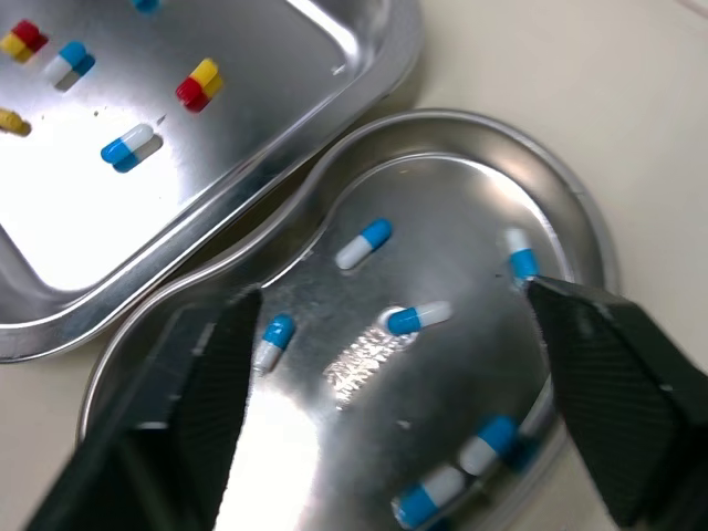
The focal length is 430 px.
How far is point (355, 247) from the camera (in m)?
0.156
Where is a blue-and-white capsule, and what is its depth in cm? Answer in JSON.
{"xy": [377, 232], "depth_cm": 15.6}
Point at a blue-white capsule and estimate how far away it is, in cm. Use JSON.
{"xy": [406, 321], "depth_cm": 14.7}
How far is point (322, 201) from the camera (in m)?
0.152
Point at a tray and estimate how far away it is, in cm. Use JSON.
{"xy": [92, 232], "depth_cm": 16.7}
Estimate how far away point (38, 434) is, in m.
0.136
